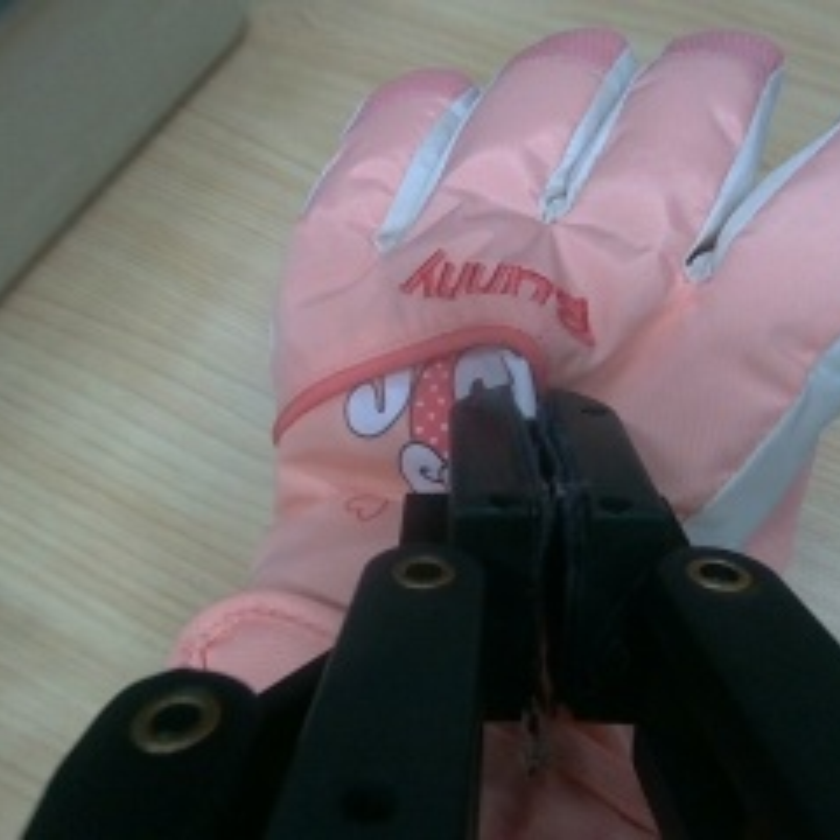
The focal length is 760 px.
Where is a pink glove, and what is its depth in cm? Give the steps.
Location: (540, 246)
Opposite edges: (280, 288), (812, 440)
Size in pixels = √((812 - 280)² + (440 - 288)²) = 553 px
True size ≈ 10.2 cm
Depth = focal length × true size / size in pixels = 760 × 10.2 / 553 = 14.0 cm
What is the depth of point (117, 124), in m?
0.266
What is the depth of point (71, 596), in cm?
20.7
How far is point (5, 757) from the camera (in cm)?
18.9
